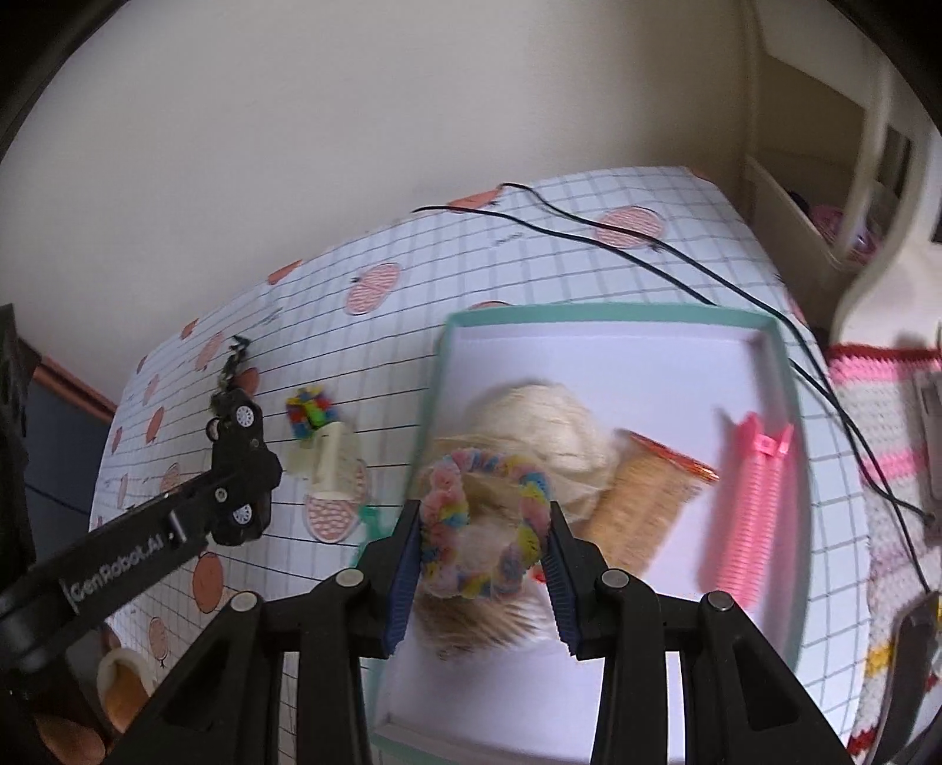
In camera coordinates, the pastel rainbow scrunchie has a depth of 110mm.
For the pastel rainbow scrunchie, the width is 40mm.
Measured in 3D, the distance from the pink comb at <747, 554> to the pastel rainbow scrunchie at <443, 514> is 155mm.
